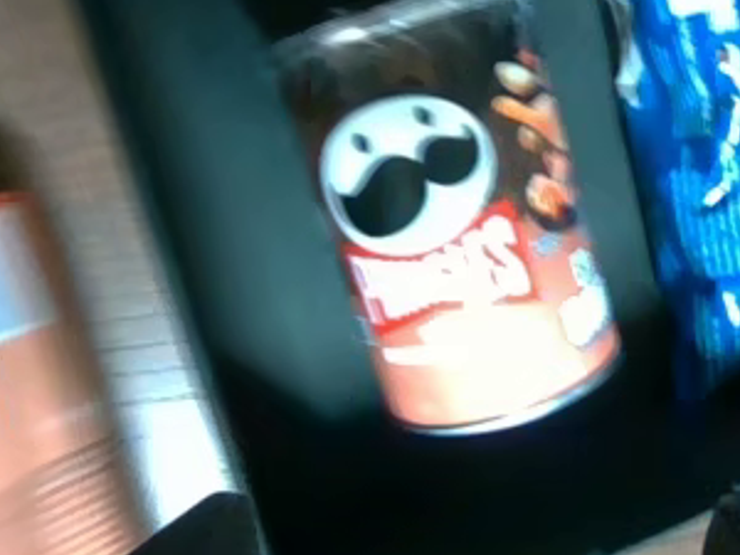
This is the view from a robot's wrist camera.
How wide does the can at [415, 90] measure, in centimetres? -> Approximately 5.9 cm.
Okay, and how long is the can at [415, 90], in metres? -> 0.101 m or so.
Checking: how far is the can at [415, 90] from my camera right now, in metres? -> Approximately 0.179 m.
